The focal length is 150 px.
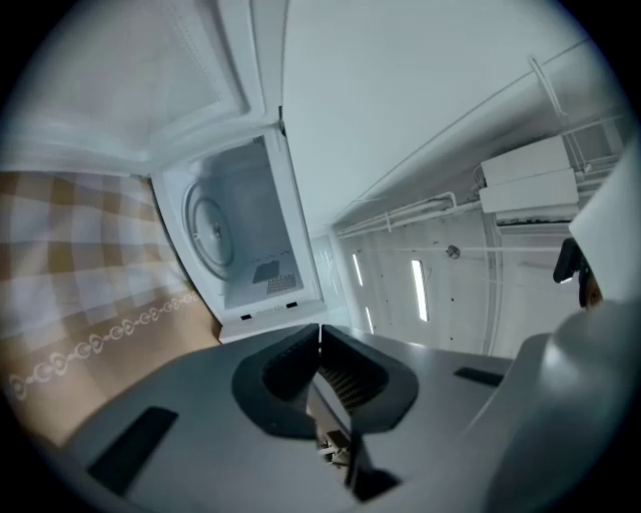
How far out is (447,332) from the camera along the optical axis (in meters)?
2.480

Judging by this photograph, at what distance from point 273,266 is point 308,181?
0.996m

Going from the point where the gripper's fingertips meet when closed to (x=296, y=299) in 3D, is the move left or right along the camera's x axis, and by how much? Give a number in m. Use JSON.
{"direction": "left", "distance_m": 0.056}

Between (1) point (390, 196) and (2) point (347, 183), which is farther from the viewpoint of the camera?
(1) point (390, 196)

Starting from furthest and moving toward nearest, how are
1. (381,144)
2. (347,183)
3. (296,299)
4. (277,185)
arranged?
(347,183), (381,144), (296,299), (277,185)

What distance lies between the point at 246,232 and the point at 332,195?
1.522m

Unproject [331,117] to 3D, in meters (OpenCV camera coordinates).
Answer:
(0.049, -0.600, 0.529)

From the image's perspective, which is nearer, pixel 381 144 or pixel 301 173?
pixel 381 144

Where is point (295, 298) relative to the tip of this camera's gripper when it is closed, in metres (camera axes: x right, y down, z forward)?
(-0.058, 0.039, 0.194)

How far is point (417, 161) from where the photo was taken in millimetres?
1228

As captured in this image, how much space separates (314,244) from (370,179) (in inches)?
172.63

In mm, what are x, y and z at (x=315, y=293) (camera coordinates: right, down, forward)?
(-8, 82, 309)

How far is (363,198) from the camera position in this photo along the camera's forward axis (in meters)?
2.392

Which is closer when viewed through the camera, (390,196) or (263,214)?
(263,214)

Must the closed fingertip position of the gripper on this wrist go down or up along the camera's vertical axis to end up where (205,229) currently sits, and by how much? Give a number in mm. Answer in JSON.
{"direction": "up", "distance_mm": 107}

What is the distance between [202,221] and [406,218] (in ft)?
8.475

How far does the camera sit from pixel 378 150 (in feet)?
2.977

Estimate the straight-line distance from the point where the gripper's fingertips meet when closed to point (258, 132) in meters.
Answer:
0.265

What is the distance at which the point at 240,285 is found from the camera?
13.67 inches

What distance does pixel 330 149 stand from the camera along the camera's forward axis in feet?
2.606

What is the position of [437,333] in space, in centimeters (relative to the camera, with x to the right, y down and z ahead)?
(272.9, 185.2, 275.1)

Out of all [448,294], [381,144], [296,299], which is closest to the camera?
[296,299]

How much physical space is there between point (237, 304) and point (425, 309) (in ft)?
9.912

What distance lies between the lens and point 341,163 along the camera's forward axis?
3.318ft

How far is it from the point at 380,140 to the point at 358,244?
185.62 inches

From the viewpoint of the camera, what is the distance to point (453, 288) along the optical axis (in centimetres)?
230.0

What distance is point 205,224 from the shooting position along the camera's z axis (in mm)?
290
